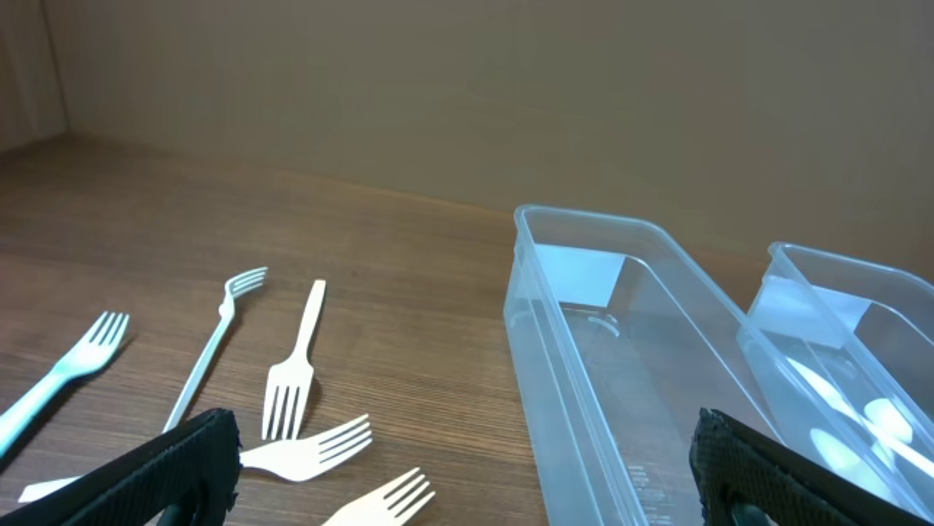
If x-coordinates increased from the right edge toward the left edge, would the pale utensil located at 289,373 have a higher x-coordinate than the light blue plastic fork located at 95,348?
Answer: No.
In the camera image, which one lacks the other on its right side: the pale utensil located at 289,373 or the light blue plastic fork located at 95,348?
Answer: The pale utensil.
